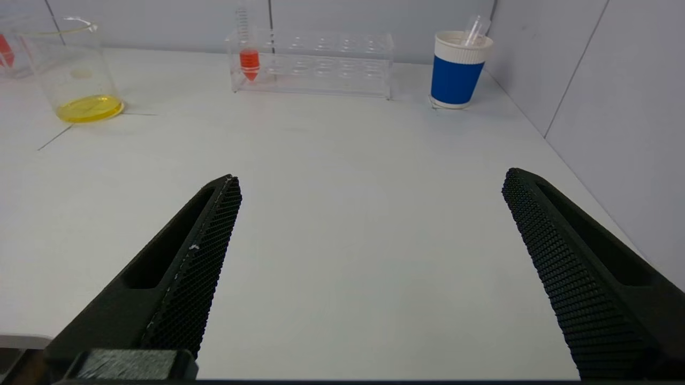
Length of the straight line joining the surface at (662, 338) and the surface at (356, 169), in inches? Just the number.
Answer:
12.6
What's the depth of the surface at (619, 132) in this frame, in inches? Just the number.
Answer:
13.0
Which lies at a shorter distance from the camera: the surface at (278, 97) or the surface at (602, 305)?
Answer:
surface at (602, 305)
What's the distance to the surface at (662, 338) from the camera position, in inches? Just the number.
Answer:
2.5
If I'm looking through this camera, how far away is the surface at (499, 92), in inches? Just the number.
Answer:
22.4
Which is nearer to us in this shot, the surface at (191, 342) or the surface at (356, 169)?
Answer:
surface at (191, 342)
